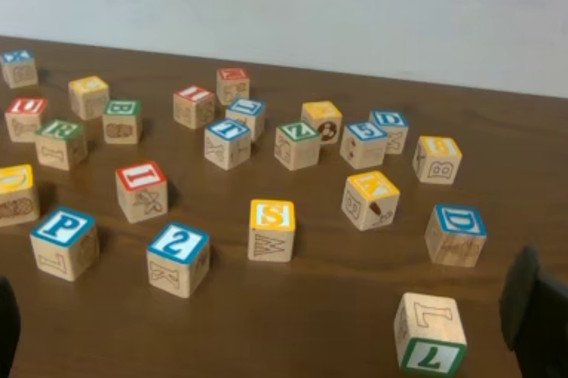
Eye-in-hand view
Taking the gripper as zero, is the cube at pixel 427,325's sideways error toward the camera's left or right?
[1] left [2] right
Answer:
2
To separate the cube at pixel 427,325 from the yellow block at pixel 9,178 by inserting the gripper between them, on which side of the yellow block at pixel 9,178 does it enter in the image, right or left?
[1] right [2] left
Answer:
1
